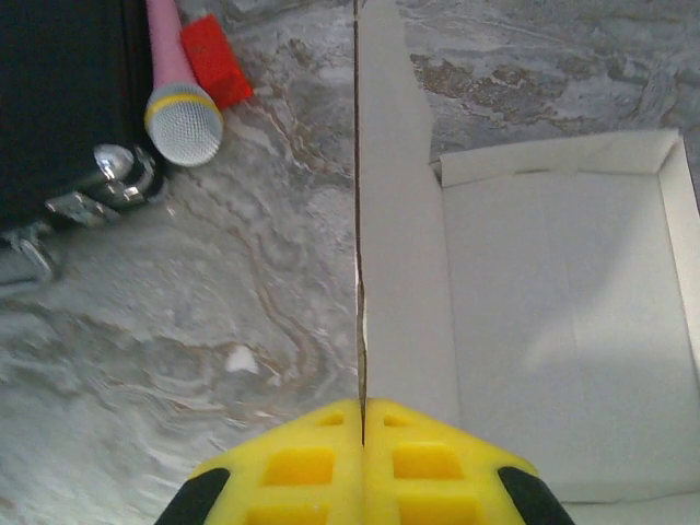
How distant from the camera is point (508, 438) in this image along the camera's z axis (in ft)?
0.792

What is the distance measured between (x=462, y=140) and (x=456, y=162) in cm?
3.2

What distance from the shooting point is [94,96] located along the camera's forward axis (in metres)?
0.275

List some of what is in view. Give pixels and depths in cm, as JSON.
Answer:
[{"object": "red block", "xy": [216, 61], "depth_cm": 31.1}, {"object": "pink-handled microphone", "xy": [181, 109], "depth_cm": 28.3}]

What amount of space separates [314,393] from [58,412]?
0.613 feet

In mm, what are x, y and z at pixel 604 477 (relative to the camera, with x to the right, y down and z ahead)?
(135, 116, 230)

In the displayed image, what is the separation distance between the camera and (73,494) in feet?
0.927

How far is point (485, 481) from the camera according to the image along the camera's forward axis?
59mm

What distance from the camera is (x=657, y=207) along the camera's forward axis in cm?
25.7

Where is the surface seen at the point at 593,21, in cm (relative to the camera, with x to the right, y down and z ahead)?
(16.7, -17.0, 29.7)

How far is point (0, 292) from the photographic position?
1.061 feet

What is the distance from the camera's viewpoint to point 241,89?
0.323 meters

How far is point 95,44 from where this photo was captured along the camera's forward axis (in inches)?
11.29

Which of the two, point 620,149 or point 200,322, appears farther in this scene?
point 200,322

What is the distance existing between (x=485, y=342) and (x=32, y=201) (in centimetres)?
30.1

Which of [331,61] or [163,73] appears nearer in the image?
[163,73]

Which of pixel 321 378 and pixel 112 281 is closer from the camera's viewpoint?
pixel 321 378

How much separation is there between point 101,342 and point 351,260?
0.191 m
